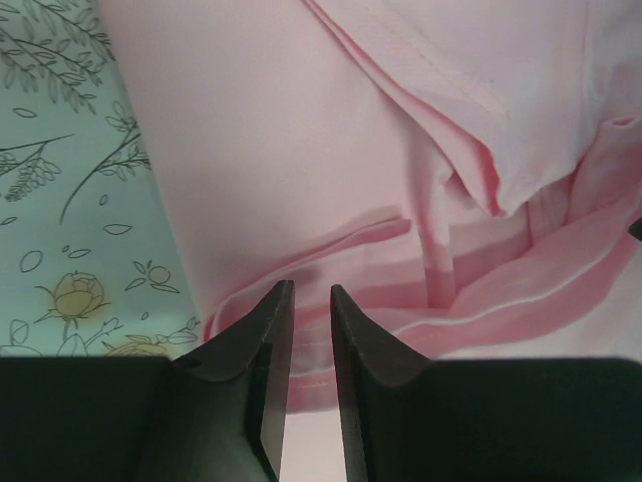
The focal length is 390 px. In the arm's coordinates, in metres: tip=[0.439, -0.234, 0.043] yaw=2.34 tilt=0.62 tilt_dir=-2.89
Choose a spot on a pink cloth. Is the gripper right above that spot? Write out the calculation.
Pink cloth: pixel (433, 156)
Going straight down, the gripper lands at: (300, 280)
Offset right in the picture: about 0.054 m
Offset up in the picture: about 0.048 m
Picture right, in the arm's axes = (cos(yaw), sin(yaw)) = (cos(2.34), sin(2.34)) = (-0.696, 0.718)
Picture up, in the arm's axes = (-sin(yaw), cos(yaw)) = (-0.718, -0.696)
Move = offset right * picture right + offset up * picture up = 0.054 * (-0.696, 0.718) + 0.048 * (-0.718, -0.696) = (-0.072, 0.005) m
New position = tip + move = (0.439, -0.234) + (-0.072, 0.005) = (0.367, -0.229) m
Length of the move = sqrt((-0.072)^2 + 0.005^2) = 0.072 m
Lined up (within 0.02 m)? 0.072 >= 0.02, so no
